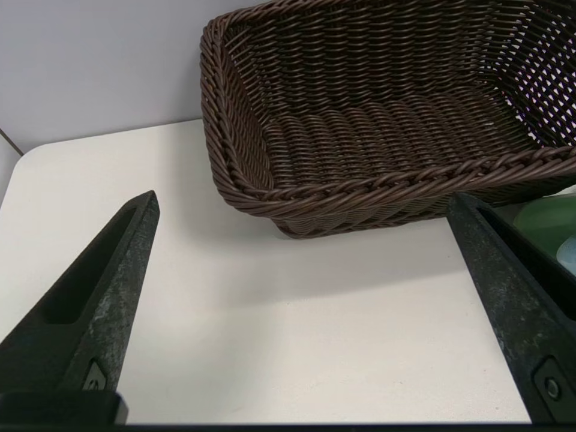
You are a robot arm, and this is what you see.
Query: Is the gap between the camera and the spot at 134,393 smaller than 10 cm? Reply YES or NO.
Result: NO
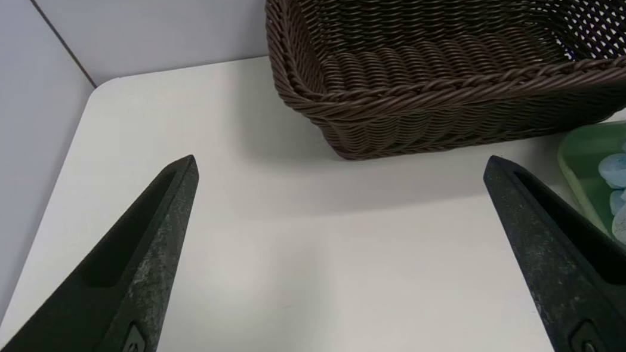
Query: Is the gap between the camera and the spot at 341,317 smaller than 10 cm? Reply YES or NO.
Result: NO
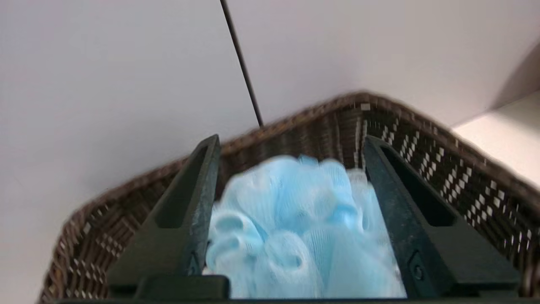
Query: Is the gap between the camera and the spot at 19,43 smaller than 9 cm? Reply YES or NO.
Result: NO
